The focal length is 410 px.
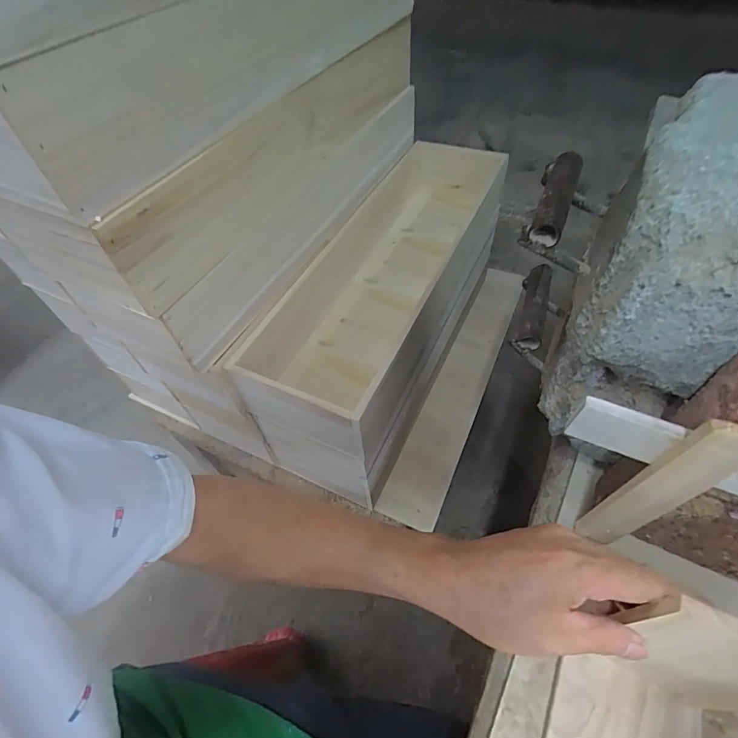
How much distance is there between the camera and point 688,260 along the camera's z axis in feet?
0.670

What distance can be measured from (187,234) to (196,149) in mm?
71

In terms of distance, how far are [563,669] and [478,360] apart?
0.537m

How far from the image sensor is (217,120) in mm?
357

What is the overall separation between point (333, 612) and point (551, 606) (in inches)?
32.81

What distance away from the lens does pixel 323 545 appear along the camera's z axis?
0.922ft

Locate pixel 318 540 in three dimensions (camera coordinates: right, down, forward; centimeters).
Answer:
(-3.5, 11.9, 28.4)

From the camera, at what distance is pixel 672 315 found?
226mm

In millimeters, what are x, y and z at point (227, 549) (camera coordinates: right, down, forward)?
(-103, 132, 299)

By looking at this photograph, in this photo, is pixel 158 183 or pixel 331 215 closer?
pixel 158 183

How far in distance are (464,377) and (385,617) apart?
57.2 centimetres

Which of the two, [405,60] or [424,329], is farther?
[405,60]

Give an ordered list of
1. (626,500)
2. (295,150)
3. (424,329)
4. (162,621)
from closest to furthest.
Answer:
(626,500)
(295,150)
(424,329)
(162,621)

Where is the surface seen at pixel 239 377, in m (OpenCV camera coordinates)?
(-0.141, 0.009, 0.446)

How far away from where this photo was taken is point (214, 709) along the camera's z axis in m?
0.357

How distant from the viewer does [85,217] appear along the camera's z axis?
0.950 feet

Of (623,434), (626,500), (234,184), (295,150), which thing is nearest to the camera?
(623,434)

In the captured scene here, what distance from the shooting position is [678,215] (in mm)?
201

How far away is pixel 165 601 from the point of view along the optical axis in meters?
0.936

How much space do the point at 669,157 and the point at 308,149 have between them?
36.8 centimetres

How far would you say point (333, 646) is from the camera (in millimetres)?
895

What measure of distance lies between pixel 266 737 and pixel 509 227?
5.556 ft

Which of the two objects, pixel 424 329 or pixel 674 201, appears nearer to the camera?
pixel 674 201
